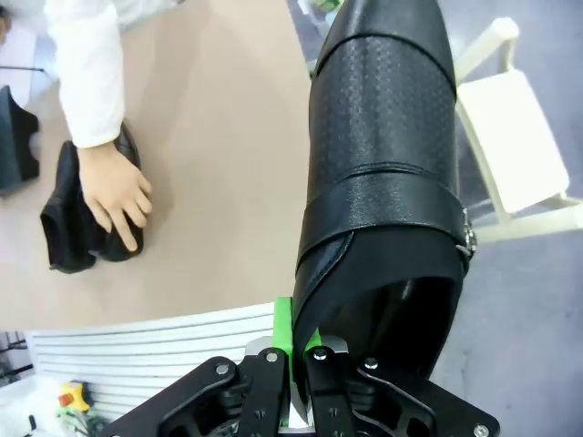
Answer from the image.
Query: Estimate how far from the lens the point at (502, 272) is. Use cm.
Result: 122.1 cm.
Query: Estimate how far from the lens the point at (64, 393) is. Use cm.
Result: 71.5 cm.
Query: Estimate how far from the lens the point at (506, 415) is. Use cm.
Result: 119.7 cm.
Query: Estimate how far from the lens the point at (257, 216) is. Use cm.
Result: 50.7 cm.
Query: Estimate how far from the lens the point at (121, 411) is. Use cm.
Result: 75.2 cm.
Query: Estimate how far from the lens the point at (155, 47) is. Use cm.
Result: 54.4 cm.
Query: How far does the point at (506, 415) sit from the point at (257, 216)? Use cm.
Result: 162.4 cm.
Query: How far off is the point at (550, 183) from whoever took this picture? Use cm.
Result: 58.4 cm.
